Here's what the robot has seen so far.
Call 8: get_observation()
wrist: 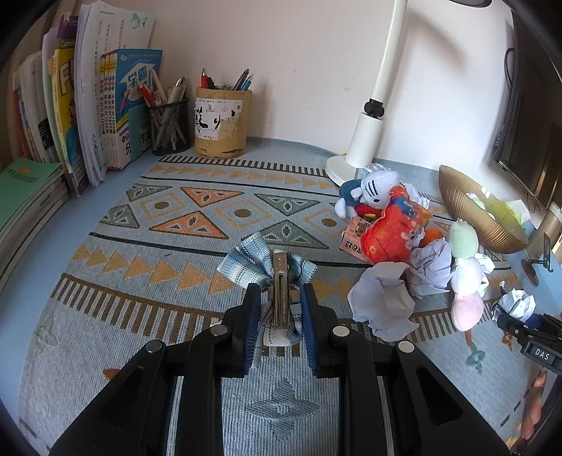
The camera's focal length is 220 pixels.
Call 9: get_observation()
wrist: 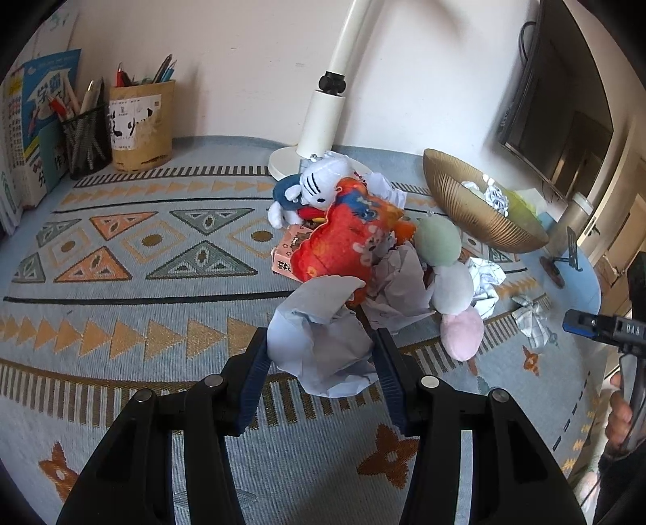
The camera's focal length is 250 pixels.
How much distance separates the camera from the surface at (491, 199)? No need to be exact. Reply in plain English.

The surface at (491, 199) sits about 15 inches away.

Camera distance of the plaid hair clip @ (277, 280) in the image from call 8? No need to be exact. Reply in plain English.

I'd say 5 inches.

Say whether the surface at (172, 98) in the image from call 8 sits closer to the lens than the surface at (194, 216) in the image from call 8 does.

no

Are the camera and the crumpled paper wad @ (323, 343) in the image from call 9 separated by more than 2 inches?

yes

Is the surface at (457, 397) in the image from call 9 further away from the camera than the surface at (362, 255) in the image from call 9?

no

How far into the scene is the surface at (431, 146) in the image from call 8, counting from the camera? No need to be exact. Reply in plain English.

Approximately 15 inches.

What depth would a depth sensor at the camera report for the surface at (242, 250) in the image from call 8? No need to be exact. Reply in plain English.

5 inches or so.

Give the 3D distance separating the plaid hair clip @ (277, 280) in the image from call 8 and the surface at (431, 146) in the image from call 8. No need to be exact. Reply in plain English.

Roughly 20 inches in a straight line.

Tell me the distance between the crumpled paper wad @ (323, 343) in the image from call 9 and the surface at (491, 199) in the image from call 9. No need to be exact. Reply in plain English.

My estimate is 18 inches.

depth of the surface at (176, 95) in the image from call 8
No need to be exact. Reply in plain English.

I'd estimate 11 inches.

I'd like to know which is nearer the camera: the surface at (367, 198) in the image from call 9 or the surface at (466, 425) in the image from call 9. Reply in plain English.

Looks like the surface at (466, 425) in the image from call 9.

